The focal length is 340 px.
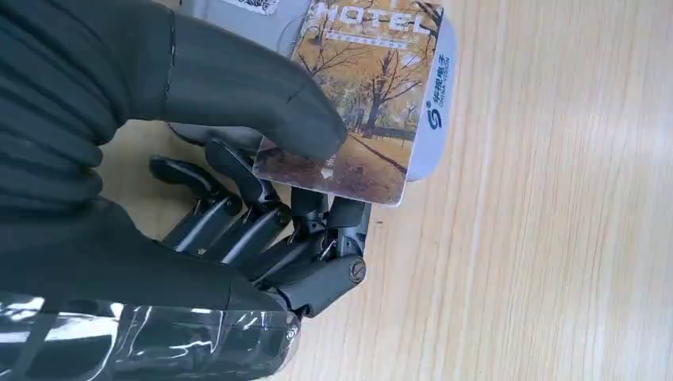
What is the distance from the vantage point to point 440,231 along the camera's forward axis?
0.190 m

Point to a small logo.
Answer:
(440, 87)

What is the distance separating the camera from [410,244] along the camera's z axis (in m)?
0.185

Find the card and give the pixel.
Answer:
(361, 95)
